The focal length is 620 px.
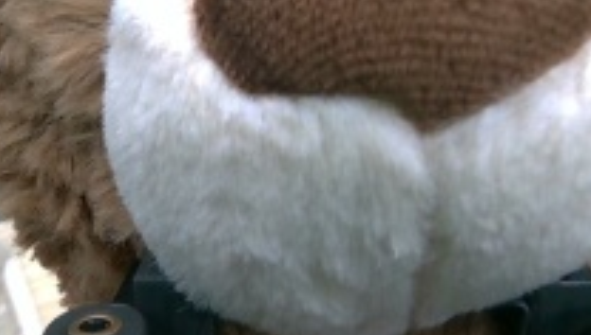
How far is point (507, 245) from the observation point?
65mm

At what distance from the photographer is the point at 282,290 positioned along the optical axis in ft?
0.23

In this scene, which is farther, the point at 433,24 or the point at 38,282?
the point at 38,282

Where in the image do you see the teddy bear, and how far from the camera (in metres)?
(399, 29), 0.059 metres

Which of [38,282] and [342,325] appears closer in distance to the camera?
[342,325]

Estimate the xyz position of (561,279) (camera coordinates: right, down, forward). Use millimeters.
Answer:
(32, 13, 73)

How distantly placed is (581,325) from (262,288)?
0.04m

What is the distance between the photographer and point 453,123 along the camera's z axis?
61 millimetres

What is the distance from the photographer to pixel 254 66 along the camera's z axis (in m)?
0.06

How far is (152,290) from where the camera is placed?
7.5 cm

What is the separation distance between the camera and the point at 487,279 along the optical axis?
68 mm

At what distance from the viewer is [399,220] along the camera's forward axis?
0.208 feet

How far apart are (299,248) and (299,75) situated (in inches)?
0.75

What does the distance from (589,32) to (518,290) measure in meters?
0.03

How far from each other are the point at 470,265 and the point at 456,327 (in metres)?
0.01

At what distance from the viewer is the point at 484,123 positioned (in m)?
0.06

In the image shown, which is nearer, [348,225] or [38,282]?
[348,225]

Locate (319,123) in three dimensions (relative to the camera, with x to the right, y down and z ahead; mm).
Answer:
(2, -4, 61)
